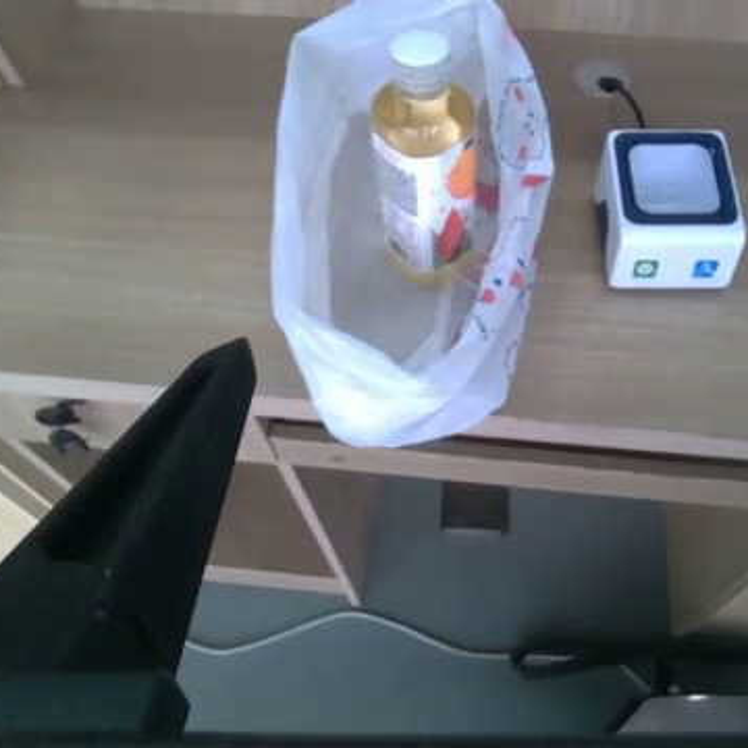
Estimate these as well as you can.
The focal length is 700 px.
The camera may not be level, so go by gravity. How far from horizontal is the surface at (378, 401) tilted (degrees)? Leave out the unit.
78
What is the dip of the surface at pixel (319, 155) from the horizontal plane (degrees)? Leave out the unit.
79
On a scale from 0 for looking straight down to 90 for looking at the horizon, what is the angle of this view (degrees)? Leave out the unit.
34
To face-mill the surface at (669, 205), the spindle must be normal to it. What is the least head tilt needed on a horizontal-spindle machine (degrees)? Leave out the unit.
85
